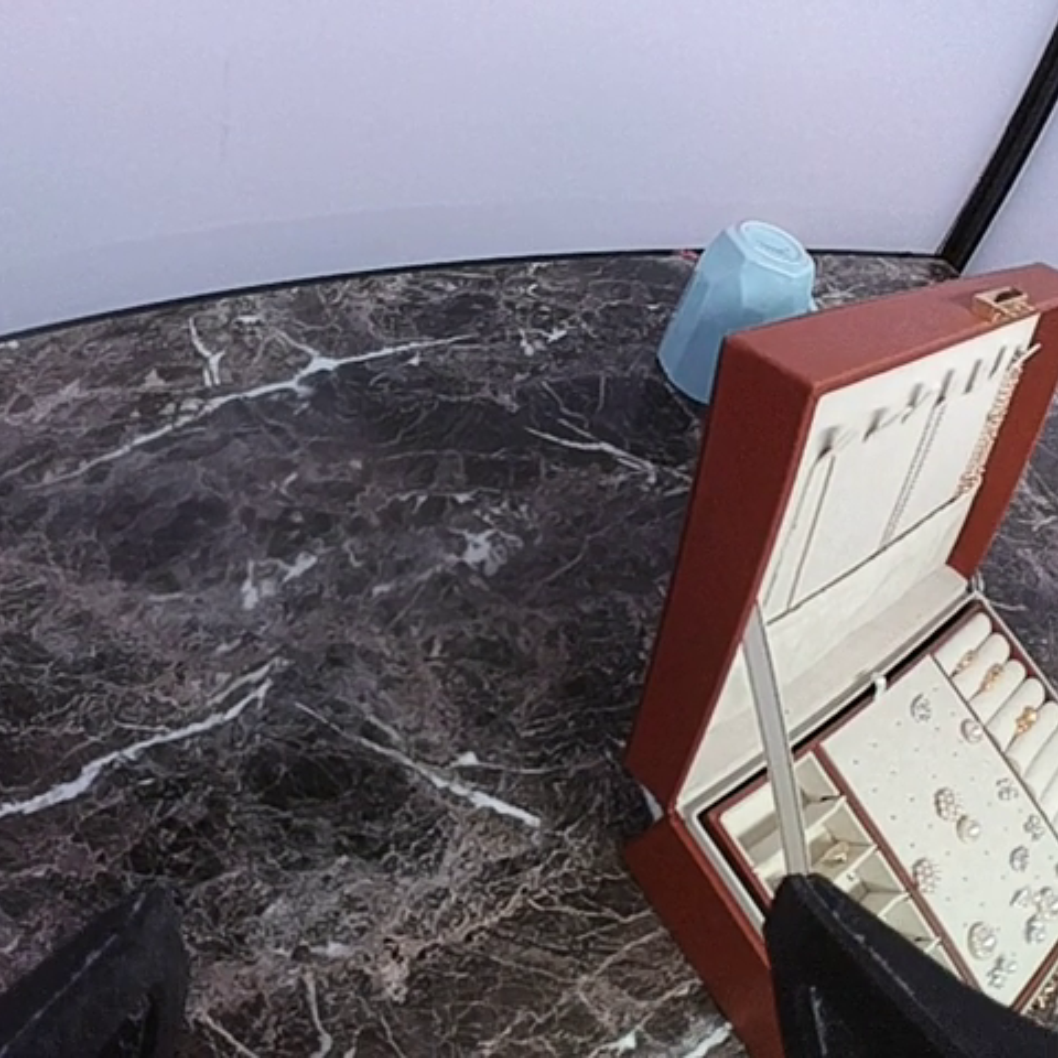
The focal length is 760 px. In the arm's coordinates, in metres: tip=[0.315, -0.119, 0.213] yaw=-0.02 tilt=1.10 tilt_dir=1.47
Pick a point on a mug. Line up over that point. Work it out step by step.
Mug: at (739, 298)
Where the gripper would land: (392, 1004)
Gap right in the image ≈ 0.183 m
Gap up in the image ≈ 0.357 m
Image right, in the arm's axes = (cos(yaw), sin(yaw)) = (cos(-0.02), sin(-0.02)) = (1.000, -0.020)
Image up, in the arm's axes = (-sin(yaw), cos(yaw)) = (0.020, 1.000)
Move = gap right · image right + gap up · image up = 0.183 · (1.000, -0.020) + 0.357 · (0.020, 1.000) = (0.190, 0.353) m
New position = tip + move = (0.315, -0.119) + (0.190, 0.353) = (0.505, 0.234) m
Length of the move = √(0.190² + 0.353²) = 0.401 m
Lined up already (within 0.02 m)? 0.401 ≥ 0.02, so no
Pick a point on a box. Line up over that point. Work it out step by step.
Box: at (746, 554)
Where the gripper would land: (392, 1004)
Gap right in the image ≈ 0.074 m
Gap up in the image ≈ 0.094 m
Image right, in the arm's axes = (cos(yaw), sin(yaw)) = (cos(-0.02), sin(-0.02)) = (1.000, -0.020)
Image up, in the arm's axes = (-sin(yaw), cos(yaw)) = (0.020, 1.000)
Move = gap right · image right + gap up · image up = 0.074 · (1.000, -0.020) + 0.094 · (0.020, 1.000) = (0.076, 0.093) m
New position = tip + move = (0.315, -0.119) + (0.076, 0.093) = (0.391, -0.026) m
Length of the move = √(0.076² + 0.093²) = 0.120 m
Lined up already (within 0.02 m)? 0.120 ≥ 0.02, so no
